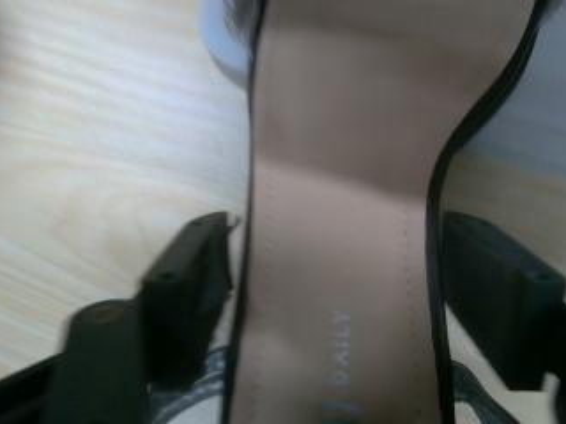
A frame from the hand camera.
Q1. Camera distance of the surface at column 390, row 264 (mm)?
A1. Around 80 mm.

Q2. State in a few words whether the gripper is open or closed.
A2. Open, around the sandal

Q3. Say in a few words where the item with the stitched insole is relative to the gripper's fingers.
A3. Between the two fingers

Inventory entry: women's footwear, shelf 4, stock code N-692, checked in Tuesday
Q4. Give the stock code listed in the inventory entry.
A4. N-692

Q5. Depth-wise, which is further back, the surface at column 94, row 188 or the surface at column 344, row 401?
A5. The surface at column 94, row 188.

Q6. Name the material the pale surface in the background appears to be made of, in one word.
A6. Wood

Q7. Compared with the surface at column 253, row 48, is the sandal located at column 336, row 177 farther from the camera? Write 1 for yes and 0 for no.
A7. 0

Q8. Depth order question: does the surface at column 230, row 168 come after the surface at column 287, row 280 going away from the camera? Write 1 for yes and 0 for no.
A8. 1

